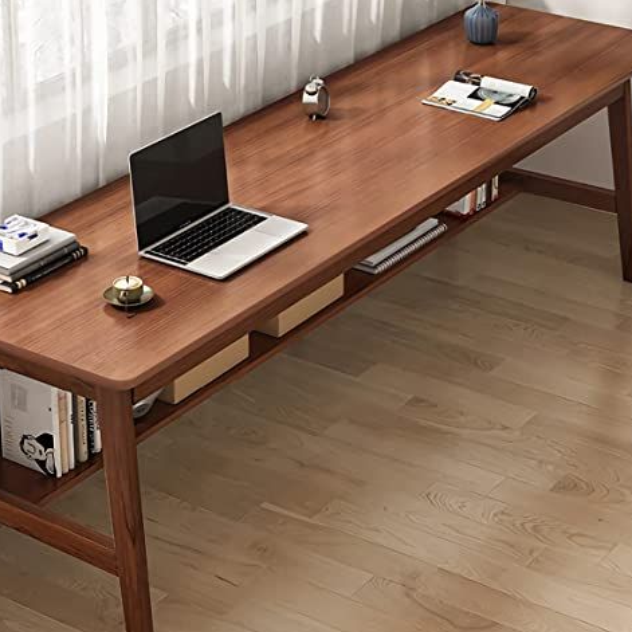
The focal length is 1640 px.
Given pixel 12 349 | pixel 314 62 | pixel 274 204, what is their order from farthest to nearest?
pixel 314 62, pixel 274 204, pixel 12 349

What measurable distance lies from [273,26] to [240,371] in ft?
3.57

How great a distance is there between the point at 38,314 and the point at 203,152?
0.57 meters

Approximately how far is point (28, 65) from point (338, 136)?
0.84 metres

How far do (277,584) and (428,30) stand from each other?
1.89 meters

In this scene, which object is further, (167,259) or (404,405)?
(404,405)

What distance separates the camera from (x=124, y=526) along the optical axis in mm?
3102

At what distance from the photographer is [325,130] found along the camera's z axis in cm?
399

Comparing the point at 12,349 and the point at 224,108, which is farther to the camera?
the point at 224,108

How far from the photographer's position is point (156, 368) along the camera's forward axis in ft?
9.70

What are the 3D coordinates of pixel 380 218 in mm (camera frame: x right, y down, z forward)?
(138, -209, 3501)

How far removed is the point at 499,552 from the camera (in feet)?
11.7

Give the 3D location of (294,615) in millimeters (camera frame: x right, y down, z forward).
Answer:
(-44, 617, 3384)

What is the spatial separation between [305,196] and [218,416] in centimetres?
71

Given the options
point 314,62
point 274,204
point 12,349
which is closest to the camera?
point 12,349

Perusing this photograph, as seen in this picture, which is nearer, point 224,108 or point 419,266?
point 224,108

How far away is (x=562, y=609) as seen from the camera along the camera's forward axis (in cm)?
339

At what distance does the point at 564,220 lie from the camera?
16.7 ft

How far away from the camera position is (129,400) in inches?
118

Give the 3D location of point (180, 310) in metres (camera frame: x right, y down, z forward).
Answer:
(-0.26, -0.01, 3.15)

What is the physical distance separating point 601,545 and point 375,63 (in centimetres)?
153

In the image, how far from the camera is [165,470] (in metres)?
3.85

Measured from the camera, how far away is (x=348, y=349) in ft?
14.3
